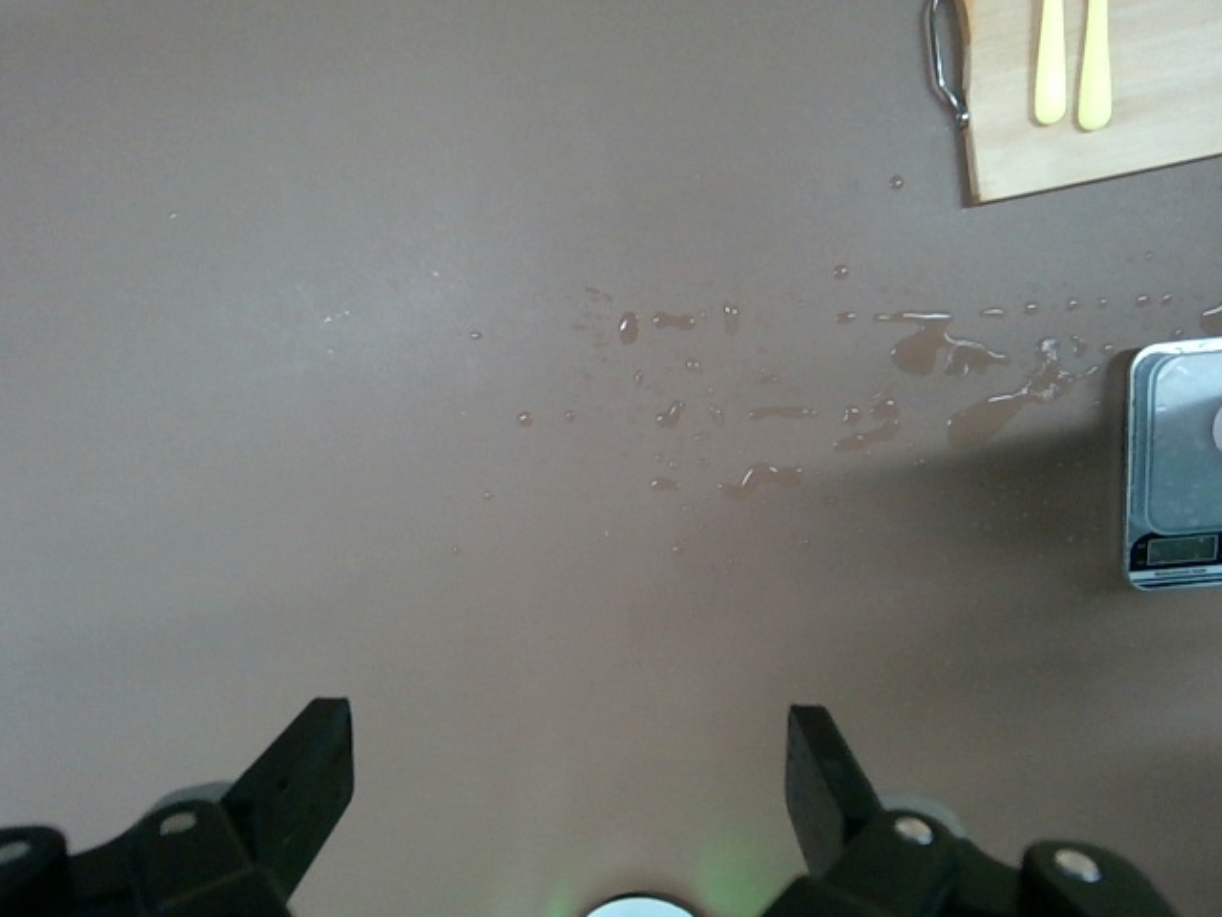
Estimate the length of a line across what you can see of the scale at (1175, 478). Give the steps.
Physical span ≈ 20.2 cm
Opposite edges: (1172, 342), (1172, 587)
Span in pixels = 587 - 342 = 245 px
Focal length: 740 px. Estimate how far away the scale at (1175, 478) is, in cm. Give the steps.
Distance = focal length × physical span / span in pixels = 740 × 20.2 / 245 = 61.0 cm
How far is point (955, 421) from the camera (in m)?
0.61
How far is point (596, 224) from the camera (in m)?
0.59
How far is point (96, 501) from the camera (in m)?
0.66
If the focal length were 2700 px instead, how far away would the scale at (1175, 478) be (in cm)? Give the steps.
Distance = focal length × physical span / span in pixels = 2700 × 20.2 / 245 = 222.6 cm
